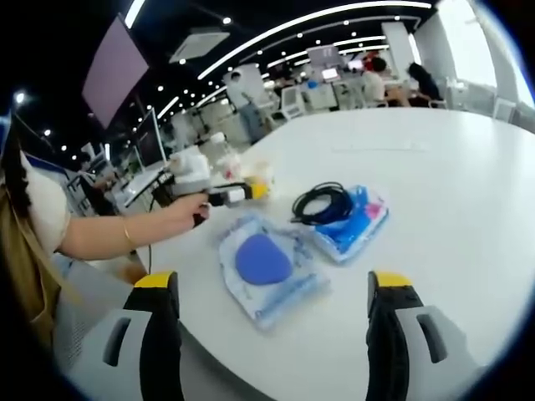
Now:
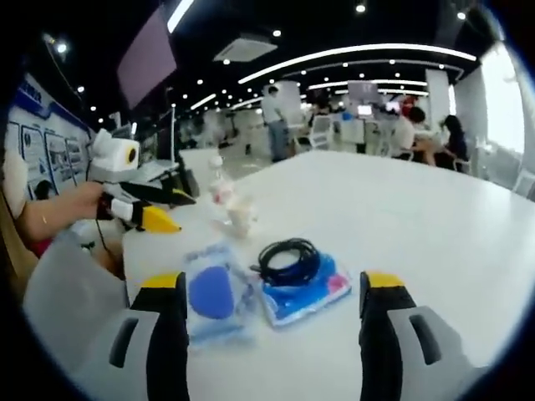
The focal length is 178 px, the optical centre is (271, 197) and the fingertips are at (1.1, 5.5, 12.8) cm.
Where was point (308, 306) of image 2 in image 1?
[359, 235]
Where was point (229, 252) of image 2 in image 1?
[260, 218]
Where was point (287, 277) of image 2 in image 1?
[329, 217]
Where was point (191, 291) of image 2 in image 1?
[237, 266]
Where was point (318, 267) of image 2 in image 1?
[351, 201]
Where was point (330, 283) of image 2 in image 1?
[368, 211]
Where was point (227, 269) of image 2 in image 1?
[266, 233]
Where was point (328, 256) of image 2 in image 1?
[358, 187]
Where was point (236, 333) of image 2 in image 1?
[311, 282]
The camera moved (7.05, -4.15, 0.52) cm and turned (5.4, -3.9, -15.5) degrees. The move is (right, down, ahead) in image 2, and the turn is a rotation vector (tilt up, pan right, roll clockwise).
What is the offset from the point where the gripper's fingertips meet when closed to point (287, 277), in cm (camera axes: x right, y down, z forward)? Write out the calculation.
Same point in image 1: (329, 217)
Lens distortion: small
Without the rotation = (329, 217) rotated by (-5.4, 3.9, 15.5) degrees = (334, 252)
Disparity in x = 334 − 287 = 47 px
Pixels from centre = 334 − 271 = 63 px
Depth = (focal length × move right − pixels from centre × move ahead) / disparity = (178 × 7.05 − 63 × 0.52) / 47 = (1254.9 − 32.76) / 47 = 1222.14 / 47 = 26.0 cm
Right of the camera ≈ 2.7 cm
Down from the camera ≈ 12.8 cm
Offset = (right, down, depth) − fingertips = (2.7, 12.8, 26.0) − (1.1, 5.5, 12.8) = (1.6, 7.3, 13.2) cm
If I closed now, would that point be between the fingertips? no
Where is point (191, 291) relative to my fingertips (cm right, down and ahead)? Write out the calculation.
Same point in image 1: (237, 266)
Lens distortion: too large to triangulate
Depth by eye ≈ 24.6 cm
Right of the camera ≈ -13.5 cm
Down from the camera ≈ 15.8 cm
Offset = (right, down, depth) − fingertips = (-13.5, 15.8, 24.6) − (1.1, 5.5, 12.8) = (-14.6, 10.3, 11.8) cm
If I closed now, would that point be between the fingertips? no
